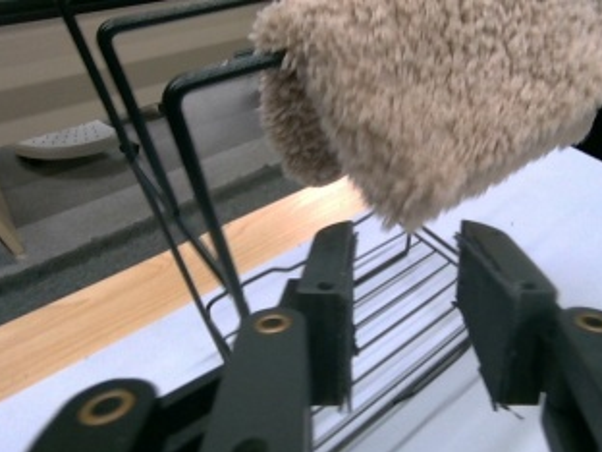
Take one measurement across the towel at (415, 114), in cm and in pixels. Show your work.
Physical span ≈ 10.9 cm
Edges: (261, 114), (595, 114)
Span in the image = 595 − 261 = 334 px
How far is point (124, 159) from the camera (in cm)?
159.2
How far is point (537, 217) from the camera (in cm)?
47.0
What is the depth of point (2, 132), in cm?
105.8
